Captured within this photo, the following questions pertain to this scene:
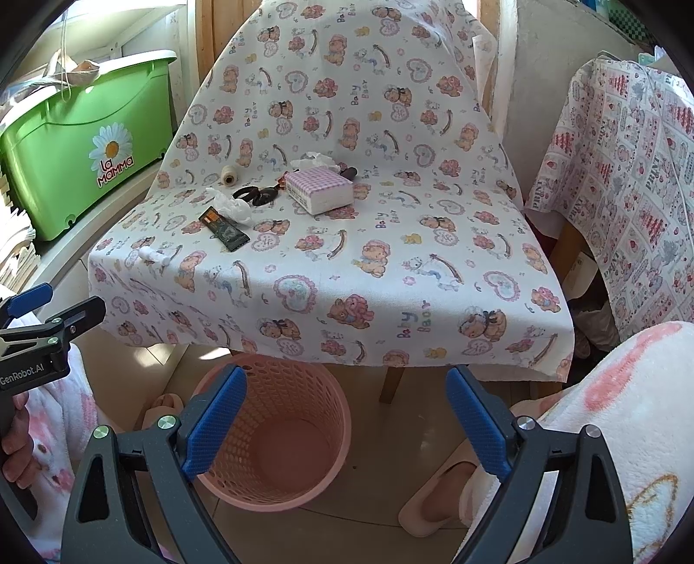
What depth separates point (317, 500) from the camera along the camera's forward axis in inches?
15.53

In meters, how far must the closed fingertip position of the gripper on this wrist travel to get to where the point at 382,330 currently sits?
0.07

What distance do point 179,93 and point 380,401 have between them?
879 millimetres

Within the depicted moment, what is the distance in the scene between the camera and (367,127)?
323 millimetres

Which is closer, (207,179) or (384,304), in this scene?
(384,304)

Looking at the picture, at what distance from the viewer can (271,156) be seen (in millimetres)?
360

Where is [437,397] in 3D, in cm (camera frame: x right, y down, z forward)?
(20.5, 23.8, 54.6)

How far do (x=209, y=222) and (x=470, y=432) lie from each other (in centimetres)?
28.8

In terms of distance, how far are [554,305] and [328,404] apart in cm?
34.2

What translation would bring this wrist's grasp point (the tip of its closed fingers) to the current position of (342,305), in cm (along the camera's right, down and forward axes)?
(-0.4, -2.7, 5.8)

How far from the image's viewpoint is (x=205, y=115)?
0.30 metres

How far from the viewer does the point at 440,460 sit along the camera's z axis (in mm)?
443

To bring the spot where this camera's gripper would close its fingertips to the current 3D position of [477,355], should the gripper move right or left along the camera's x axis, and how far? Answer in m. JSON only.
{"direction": "right", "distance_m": 0.105}

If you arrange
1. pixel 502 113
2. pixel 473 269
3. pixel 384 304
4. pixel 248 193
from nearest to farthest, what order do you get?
pixel 384 304 < pixel 473 269 < pixel 248 193 < pixel 502 113

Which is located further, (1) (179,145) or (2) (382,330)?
(1) (179,145)

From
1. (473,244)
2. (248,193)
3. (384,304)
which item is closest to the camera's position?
(384,304)

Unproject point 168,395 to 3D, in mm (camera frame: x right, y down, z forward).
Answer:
(-426, 247, 496)

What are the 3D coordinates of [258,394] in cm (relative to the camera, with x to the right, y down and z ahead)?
(-16.0, 18.5, 44.1)

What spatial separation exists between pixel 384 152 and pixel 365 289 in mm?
258

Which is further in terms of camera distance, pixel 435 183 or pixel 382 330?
pixel 435 183

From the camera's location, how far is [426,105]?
0.925 feet

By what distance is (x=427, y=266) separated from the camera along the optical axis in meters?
0.21

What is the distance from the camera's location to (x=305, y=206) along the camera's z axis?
264mm

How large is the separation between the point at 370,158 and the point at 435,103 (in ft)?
0.42

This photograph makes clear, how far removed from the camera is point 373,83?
0.28 m

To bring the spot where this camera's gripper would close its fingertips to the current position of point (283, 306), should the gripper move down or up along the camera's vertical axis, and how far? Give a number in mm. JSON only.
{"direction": "up", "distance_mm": 26}

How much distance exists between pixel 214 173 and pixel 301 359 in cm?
33.4
